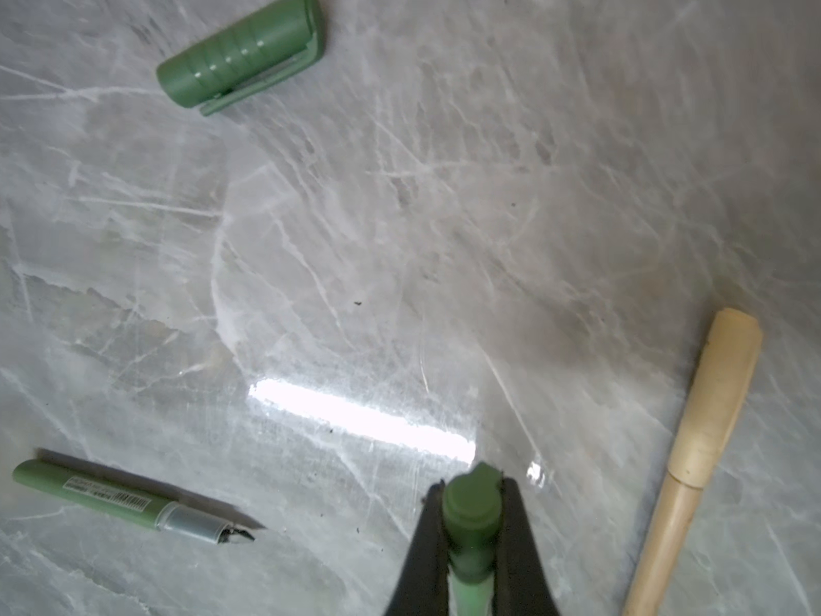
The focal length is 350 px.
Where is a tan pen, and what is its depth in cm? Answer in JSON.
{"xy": [729, 353], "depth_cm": 11.0}
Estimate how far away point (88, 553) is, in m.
0.184
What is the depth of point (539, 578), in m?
0.061
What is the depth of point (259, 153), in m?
0.127
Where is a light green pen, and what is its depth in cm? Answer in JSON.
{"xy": [141, 507], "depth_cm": 16.0}
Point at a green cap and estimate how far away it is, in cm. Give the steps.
Position in the image: (473, 493)
Endpoints: (444, 522), (501, 522)
Apparent size = 501 - 444 = 57 px
Physical size ≈ 1.2 cm
Depth = focal length * physical size / apparent size = 350 * 1.2 / 57 = 7.4 cm
